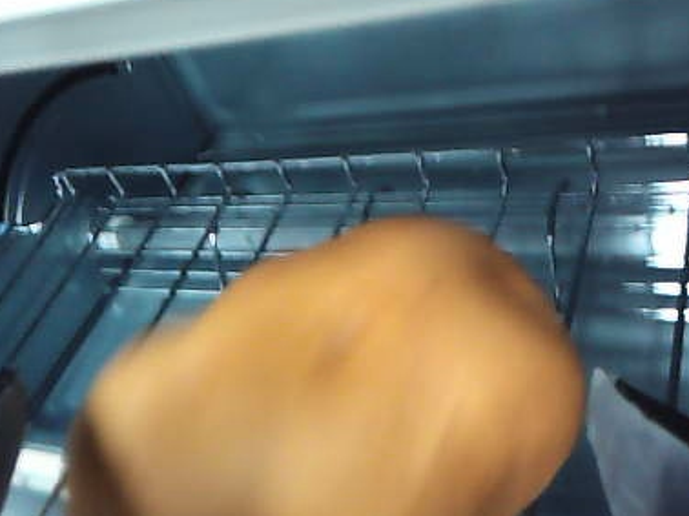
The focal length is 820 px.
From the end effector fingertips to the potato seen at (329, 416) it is 0.023 m.
